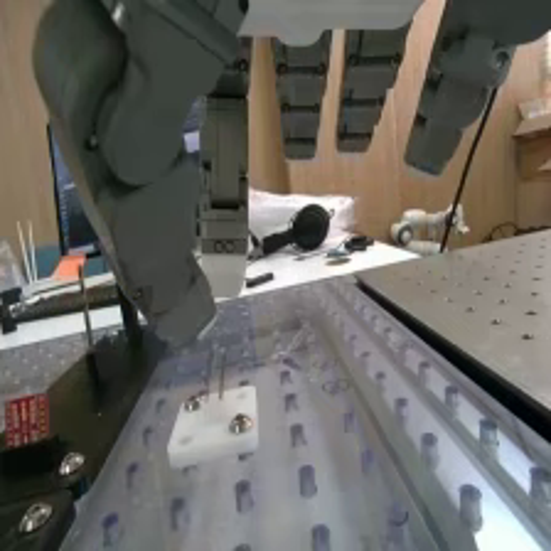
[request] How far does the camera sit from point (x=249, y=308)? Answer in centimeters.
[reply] roughly 33.4 cm
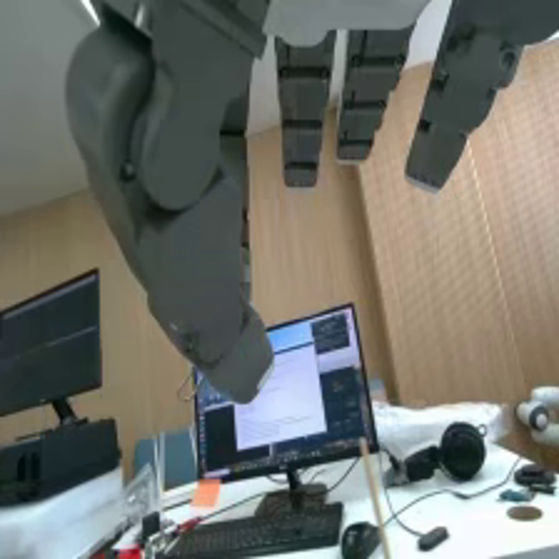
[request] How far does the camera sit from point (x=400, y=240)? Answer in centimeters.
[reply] roughly 252.8 cm
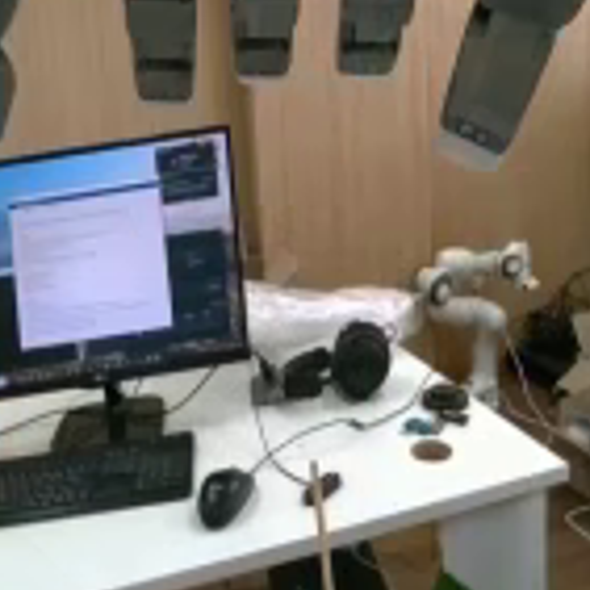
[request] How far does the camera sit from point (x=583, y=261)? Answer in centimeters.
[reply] roughly 329.5 cm
